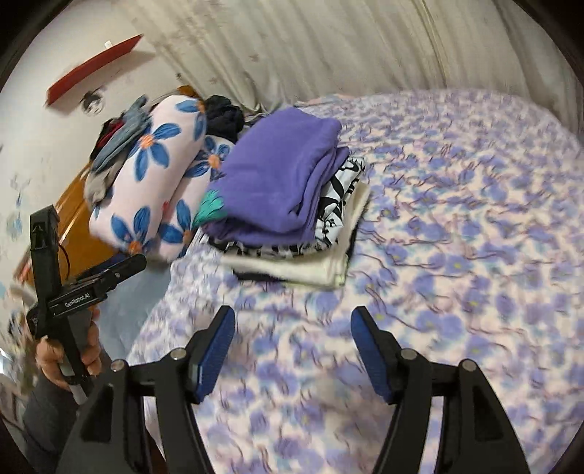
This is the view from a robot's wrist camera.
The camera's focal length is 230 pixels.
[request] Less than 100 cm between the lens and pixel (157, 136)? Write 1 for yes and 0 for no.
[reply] 1
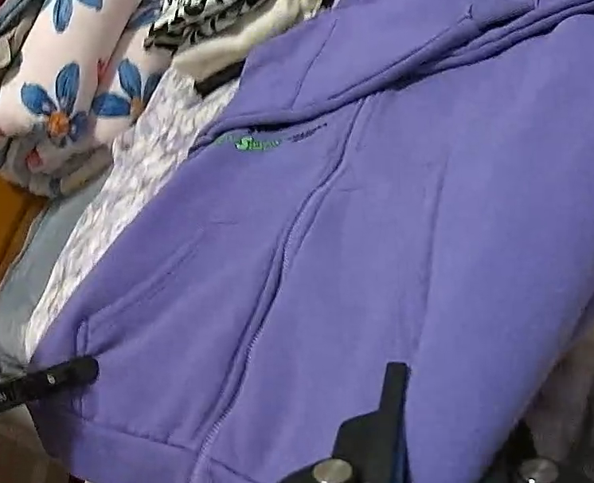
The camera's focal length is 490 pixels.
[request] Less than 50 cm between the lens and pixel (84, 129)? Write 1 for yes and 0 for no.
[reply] 0
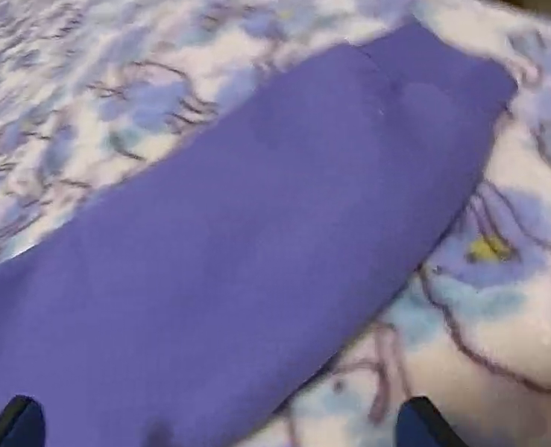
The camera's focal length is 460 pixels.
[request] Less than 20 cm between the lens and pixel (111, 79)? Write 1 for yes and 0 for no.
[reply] 0
